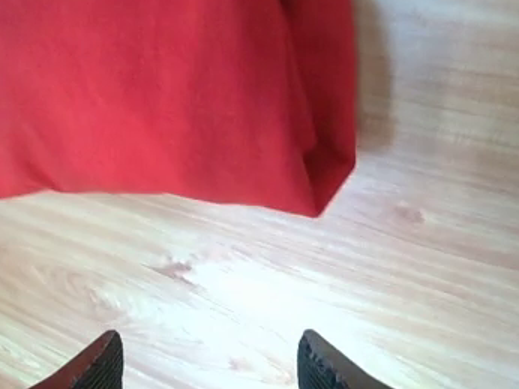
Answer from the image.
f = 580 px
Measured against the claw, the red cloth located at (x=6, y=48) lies left.
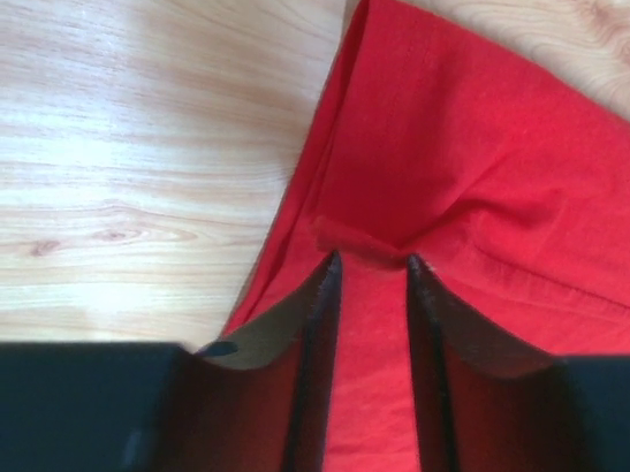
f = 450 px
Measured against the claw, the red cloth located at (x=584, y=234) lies right.
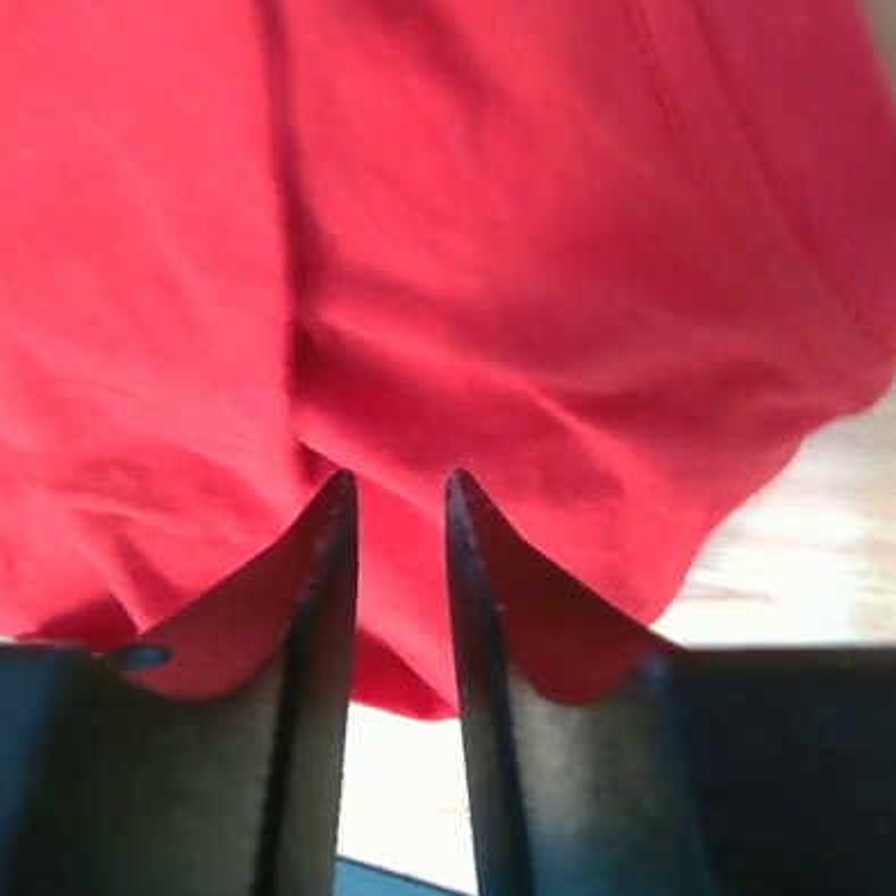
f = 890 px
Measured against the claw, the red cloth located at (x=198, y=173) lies left.
